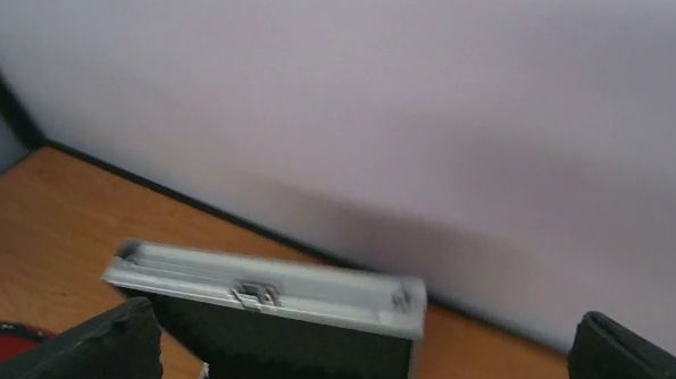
> how far do I still have to push forward to be even with the case at [314, 338]
about 5.6 inches
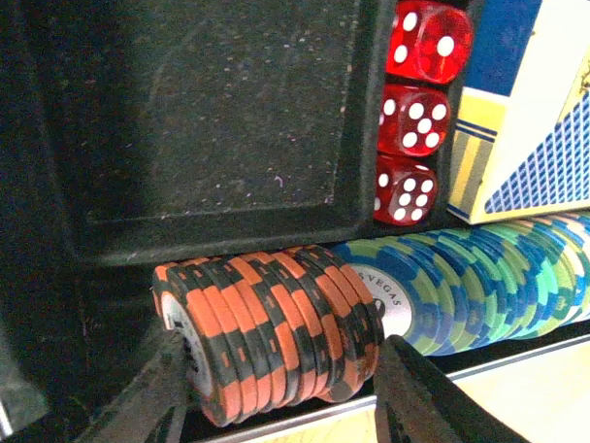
> how far do I still have to push forward to be even with the red die at [433, 32]
about 1.4 inches
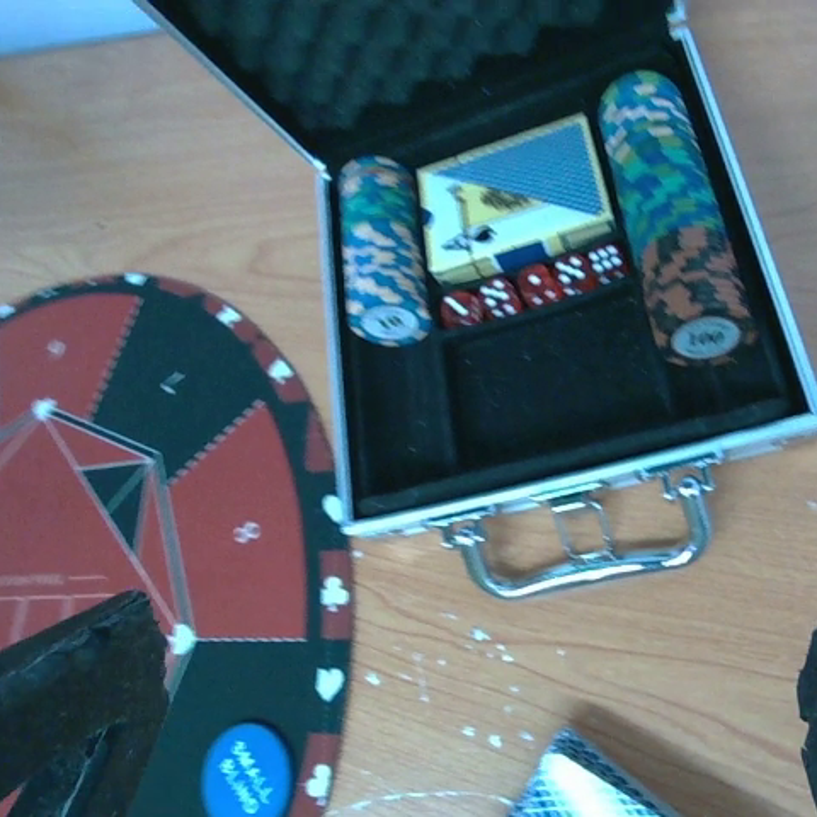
> how far do I still have to push forward to be even with the blue disc at [247, 778]
about 4.8 inches
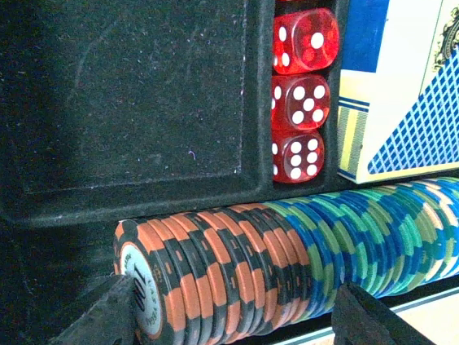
> how far do I still have to push forward to be even with the red die at [306, 37]
about 1.3 inches
